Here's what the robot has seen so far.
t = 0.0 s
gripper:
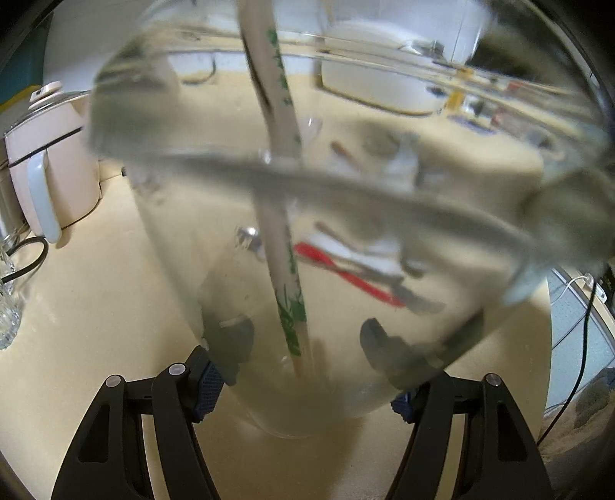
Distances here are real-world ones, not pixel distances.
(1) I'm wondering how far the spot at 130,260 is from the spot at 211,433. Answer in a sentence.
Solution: Measured point to point, the spot at 211,433 and the spot at 130,260 are 18.7 cm apart.
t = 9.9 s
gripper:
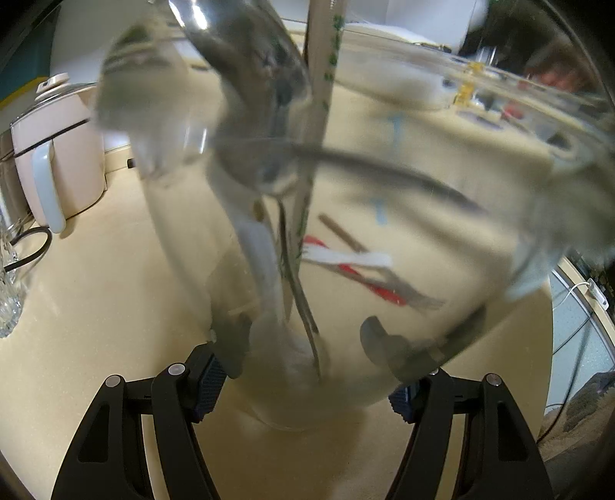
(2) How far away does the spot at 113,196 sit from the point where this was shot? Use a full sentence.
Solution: The distance between the camera and the spot at 113,196 comes out to 27.6 cm.
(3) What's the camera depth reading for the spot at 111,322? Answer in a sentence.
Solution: Measured from the camera, the spot at 111,322 is 14.1 cm away.
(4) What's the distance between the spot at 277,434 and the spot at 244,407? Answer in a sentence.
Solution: As the crow flies, the spot at 277,434 to the spot at 244,407 is 2.6 cm.
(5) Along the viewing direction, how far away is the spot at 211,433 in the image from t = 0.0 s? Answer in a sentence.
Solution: The picture puts the spot at 211,433 in the image from t = 0.0 s at a depth of 10.7 cm.
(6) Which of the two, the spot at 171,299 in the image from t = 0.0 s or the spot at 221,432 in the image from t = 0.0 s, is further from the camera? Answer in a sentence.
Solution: Measured from the camera, the farther of the spot at 171,299 in the image from t = 0.0 s and the spot at 221,432 in the image from t = 0.0 s is the spot at 171,299 in the image from t = 0.0 s.
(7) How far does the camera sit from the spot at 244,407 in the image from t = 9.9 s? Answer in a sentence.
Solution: The distance between the lens and the spot at 244,407 in the image from t = 9.9 s is 12.3 cm.
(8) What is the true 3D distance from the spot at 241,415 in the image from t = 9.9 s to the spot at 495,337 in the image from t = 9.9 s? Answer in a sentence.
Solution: The straight-line distance between the spot at 241,415 in the image from t = 9.9 s and the spot at 495,337 in the image from t = 9.9 s is 25.0 cm.
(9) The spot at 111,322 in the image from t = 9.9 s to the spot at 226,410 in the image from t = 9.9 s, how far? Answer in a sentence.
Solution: The spot at 226,410 in the image from t = 9.9 s lies at a distance from the spot at 111,322 in the image from t = 9.9 s of about 11.9 cm.
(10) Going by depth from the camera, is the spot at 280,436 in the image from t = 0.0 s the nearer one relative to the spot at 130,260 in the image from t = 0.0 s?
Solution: Yep.
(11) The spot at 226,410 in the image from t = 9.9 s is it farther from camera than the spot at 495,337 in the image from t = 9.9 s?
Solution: Nope.
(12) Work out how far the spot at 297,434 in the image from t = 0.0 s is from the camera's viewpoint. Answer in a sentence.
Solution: In camera coordinates, the spot at 297,434 in the image from t = 0.0 s has a depth of 11.3 cm.
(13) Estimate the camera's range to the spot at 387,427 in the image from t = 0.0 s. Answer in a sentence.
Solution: The spot at 387,427 in the image from t = 0.0 s is at a depth of 12.0 cm.
